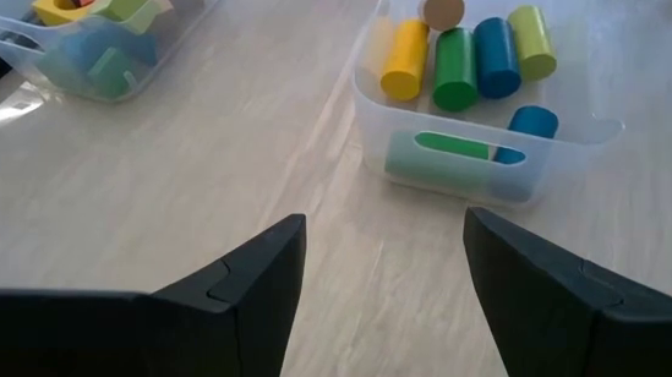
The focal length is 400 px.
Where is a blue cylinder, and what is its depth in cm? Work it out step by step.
Location: (498, 77)
Edges: (477, 59), (517, 56)
Span in pixels = √((517 - 477)² + (59 - 56)²) = 40 px
True span ≈ 2.8 cm
Depth = focal length · true span / span in pixels = 400 · 2.8 / 40 = 28.0 cm
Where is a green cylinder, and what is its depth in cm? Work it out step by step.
Location: (455, 93)
Edges: (435, 69), (475, 69)
Span in pixels = 475 - 435 = 40 px
True span ≈ 2.8 cm
Depth = focal length · true span / span in pixels = 400 · 2.8 / 40 = 28.0 cm
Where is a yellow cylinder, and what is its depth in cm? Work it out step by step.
Location: (403, 70)
Edges: (388, 56), (423, 62)
Span in pixels = √((423 - 388)² + (62 - 56)²) = 36 px
True span ≈ 2.6 cm
Depth = focal length · true span / span in pixels = 400 · 2.6 / 36 = 28.9 cm
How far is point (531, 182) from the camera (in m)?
0.224
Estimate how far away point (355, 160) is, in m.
0.279
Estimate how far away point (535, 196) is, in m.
0.241
